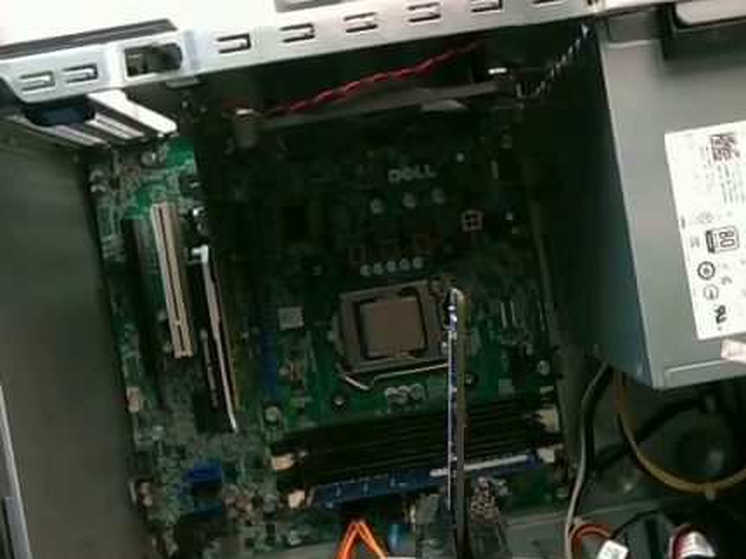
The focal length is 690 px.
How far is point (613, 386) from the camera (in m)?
0.396
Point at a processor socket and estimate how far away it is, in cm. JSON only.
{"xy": [390, 327], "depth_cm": 38.7}
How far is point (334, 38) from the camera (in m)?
0.235
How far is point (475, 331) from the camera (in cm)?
39.4
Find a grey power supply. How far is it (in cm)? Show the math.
Pixel: (710, 215)
Edges: (680, 61), (713, 379)
Size in the image = sqrt((713 - 680)^2 + (379 - 61)^2) = 320 px
Physical size: about 11.9 cm
Distance from the camera = focal length * physical size / size in the image = 690 * 11.9 / 320 = 25.7 cm
